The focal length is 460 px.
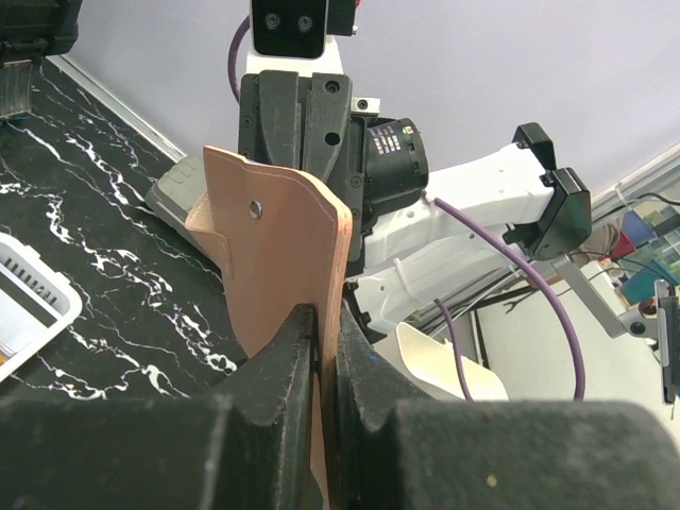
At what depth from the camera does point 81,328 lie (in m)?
0.446

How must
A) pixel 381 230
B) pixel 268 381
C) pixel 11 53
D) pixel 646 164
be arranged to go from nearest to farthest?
pixel 268 381 < pixel 381 230 < pixel 11 53 < pixel 646 164

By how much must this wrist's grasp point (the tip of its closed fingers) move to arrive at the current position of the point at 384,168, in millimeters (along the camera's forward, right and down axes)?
(184, 37, -82)

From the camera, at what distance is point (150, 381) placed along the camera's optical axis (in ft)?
1.536

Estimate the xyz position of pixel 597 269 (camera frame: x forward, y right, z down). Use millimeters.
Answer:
(3172, 1767, 99)

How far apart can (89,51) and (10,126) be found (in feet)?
0.825

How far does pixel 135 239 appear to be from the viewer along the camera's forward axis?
562mm

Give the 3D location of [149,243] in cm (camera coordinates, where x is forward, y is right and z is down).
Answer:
(57.5, -24.1, -1.4)

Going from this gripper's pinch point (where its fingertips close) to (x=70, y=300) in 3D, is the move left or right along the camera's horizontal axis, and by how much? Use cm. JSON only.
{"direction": "left", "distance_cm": 24.1}

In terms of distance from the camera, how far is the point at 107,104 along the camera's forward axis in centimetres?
66.8

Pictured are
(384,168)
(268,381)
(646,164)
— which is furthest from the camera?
(646,164)

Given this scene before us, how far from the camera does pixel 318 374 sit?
0.110 metres

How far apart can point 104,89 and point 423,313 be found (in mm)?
678

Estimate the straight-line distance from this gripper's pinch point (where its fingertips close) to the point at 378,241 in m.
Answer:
0.246

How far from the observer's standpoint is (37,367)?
1.302 ft

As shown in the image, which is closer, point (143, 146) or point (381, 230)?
point (381, 230)

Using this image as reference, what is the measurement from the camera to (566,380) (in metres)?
2.544

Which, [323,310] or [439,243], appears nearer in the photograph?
[323,310]

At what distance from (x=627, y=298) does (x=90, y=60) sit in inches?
122.96

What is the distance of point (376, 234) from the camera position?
0.390 meters

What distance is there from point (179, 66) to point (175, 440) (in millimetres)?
780

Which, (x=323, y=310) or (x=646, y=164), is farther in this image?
(x=646, y=164)

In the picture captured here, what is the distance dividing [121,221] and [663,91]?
0.778 metres

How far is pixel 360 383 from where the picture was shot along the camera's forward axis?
0.083 m

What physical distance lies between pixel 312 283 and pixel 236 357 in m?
0.475

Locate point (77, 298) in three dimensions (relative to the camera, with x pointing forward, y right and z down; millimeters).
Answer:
(416, -243, 40)

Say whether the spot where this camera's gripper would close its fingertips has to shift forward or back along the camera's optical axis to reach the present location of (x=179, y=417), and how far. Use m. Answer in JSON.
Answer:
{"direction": "back", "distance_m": 0.117}
